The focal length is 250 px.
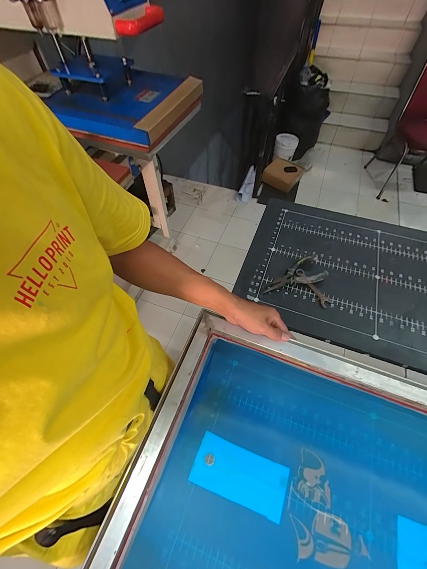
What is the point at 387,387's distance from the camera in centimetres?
42.7

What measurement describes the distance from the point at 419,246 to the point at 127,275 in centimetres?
71.4

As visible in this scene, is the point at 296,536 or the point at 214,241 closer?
the point at 296,536

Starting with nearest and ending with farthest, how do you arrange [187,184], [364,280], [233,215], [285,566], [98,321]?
[98,321] → [285,566] → [364,280] → [233,215] → [187,184]

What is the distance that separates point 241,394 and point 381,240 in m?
0.542

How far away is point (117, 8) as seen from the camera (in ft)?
2.146

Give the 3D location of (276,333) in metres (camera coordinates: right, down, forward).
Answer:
(0.118, 0.092, 0.464)

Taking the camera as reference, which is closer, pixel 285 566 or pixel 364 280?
pixel 285 566

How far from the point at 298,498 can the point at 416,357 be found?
0.343 m

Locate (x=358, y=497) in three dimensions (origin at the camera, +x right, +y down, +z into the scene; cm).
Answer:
(21.6, 31.7, 36.8)

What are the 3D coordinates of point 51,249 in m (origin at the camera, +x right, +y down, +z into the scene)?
(-0.128, -0.027, 0.197)

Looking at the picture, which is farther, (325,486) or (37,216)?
(325,486)

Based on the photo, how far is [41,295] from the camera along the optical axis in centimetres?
18.7

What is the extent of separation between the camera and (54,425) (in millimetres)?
195

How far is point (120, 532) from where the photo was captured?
33.3cm

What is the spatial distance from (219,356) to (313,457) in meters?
0.219

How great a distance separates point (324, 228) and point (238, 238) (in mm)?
1335

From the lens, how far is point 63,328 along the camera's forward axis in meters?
0.206

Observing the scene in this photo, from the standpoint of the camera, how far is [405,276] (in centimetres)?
58.5

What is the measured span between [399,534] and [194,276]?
479mm

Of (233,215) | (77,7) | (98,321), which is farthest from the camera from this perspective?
(233,215)

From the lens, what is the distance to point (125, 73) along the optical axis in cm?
93.8

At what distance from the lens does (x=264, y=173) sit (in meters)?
2.467
